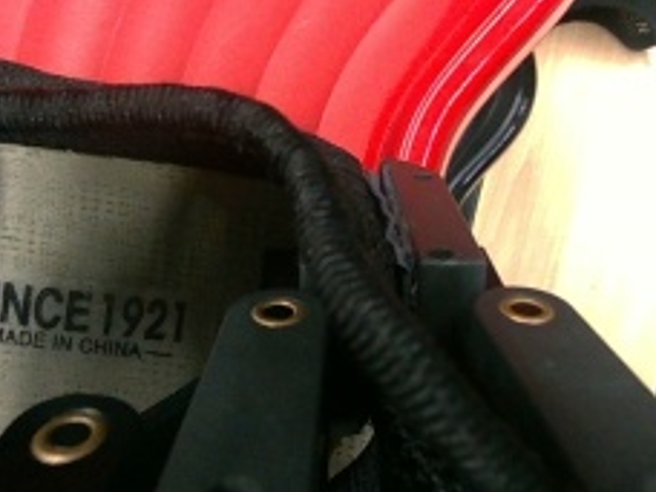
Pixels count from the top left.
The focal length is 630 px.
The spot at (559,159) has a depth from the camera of 17.9 inches.
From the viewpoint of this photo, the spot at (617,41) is 17.5 inches away.
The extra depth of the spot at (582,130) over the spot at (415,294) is 14.3 inches.
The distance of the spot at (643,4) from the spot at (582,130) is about 3.6 inches.
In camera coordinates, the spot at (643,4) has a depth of 15.8 inches.
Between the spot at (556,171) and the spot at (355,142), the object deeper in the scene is the spot at (556,171).
